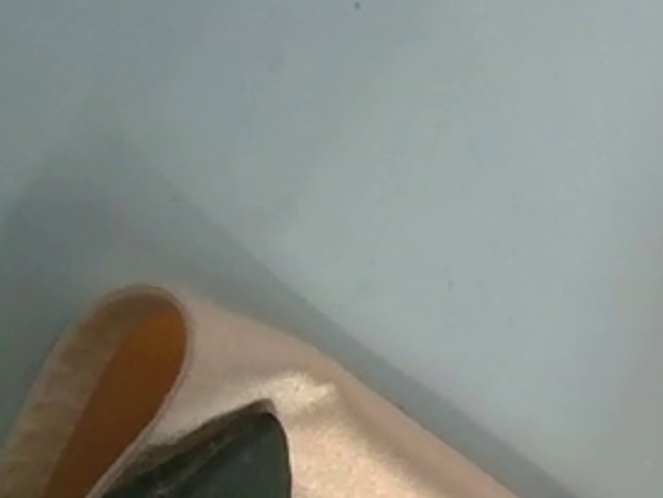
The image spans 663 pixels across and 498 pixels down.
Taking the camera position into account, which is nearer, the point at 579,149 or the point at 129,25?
the point at 129,25

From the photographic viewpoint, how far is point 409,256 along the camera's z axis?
18.0 cm

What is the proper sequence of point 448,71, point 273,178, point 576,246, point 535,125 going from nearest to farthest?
point 273,178, point 448,71, point 535,125, point 576,246

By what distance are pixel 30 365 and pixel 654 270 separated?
0.212 meters

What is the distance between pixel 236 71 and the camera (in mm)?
136

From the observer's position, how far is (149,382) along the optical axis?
132 millimetres

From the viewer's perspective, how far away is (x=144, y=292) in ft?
0.430

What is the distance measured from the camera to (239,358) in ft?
0.465

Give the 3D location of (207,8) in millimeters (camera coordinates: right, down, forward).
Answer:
(-14, -28, 130)

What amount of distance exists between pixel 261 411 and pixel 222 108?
0.138ft

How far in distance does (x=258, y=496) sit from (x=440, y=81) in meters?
0.075

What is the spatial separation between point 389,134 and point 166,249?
4.7 centimetres

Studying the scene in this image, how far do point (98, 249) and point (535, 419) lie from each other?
0.145 m

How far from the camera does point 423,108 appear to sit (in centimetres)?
17.3

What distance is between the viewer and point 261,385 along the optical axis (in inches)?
5.77

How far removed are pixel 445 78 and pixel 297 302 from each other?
0.047 meters

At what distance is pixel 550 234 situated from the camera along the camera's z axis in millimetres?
225

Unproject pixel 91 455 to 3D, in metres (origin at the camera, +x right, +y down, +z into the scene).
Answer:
(-0.027, 0.024, 0.128)

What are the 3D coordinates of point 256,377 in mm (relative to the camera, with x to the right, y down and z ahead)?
(-9, 17, 145)

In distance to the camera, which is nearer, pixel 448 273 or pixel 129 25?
pixel 129 25

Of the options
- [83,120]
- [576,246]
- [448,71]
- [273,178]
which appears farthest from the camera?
[576,246]

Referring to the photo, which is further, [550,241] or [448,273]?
[550,241]

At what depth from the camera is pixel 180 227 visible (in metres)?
0.134
